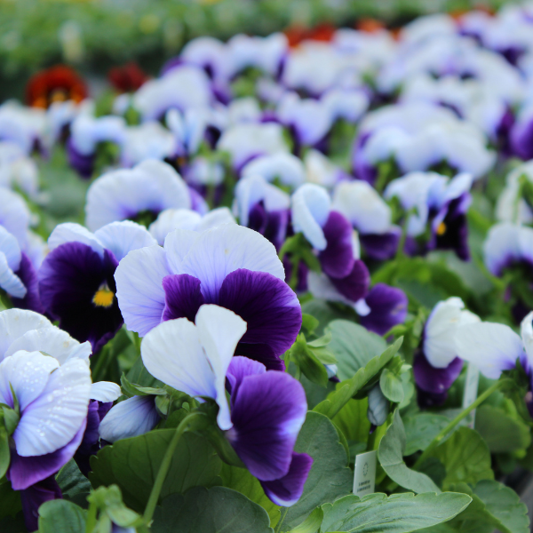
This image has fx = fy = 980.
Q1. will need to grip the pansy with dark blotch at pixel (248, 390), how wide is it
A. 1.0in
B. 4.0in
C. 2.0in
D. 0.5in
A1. C

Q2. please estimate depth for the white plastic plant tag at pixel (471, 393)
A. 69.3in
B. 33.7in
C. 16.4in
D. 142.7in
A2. C

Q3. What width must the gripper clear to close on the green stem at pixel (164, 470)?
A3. 0.1in

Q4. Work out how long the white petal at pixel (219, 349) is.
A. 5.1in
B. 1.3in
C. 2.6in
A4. B

